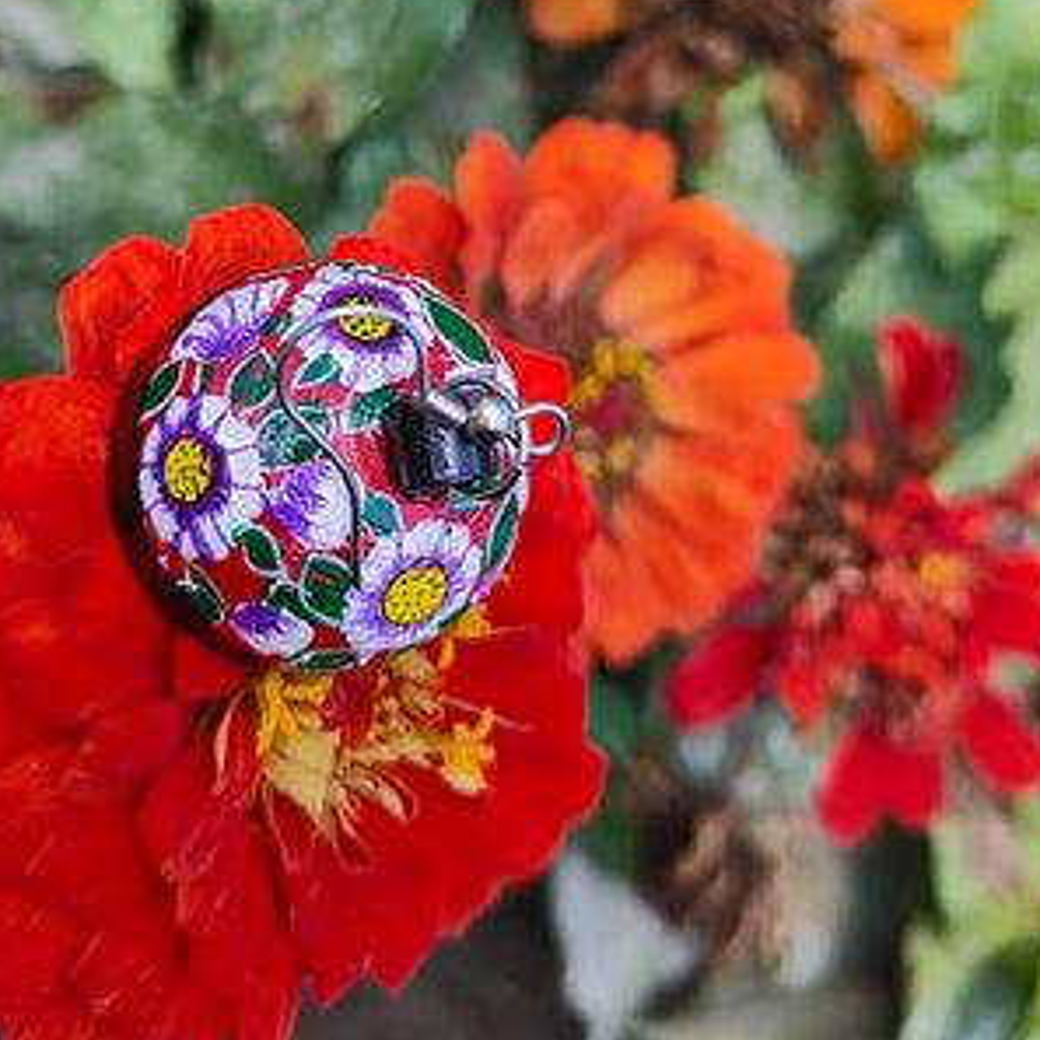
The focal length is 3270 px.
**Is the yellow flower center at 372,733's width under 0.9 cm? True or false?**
False.

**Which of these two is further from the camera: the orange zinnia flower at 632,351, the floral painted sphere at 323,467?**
The orange zinnia flower.

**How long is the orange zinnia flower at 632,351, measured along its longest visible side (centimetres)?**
Roughly 5.4 cm.

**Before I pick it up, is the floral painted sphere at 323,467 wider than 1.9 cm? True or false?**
True.

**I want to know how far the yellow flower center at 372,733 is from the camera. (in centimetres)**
Roughly 28.3 cm.

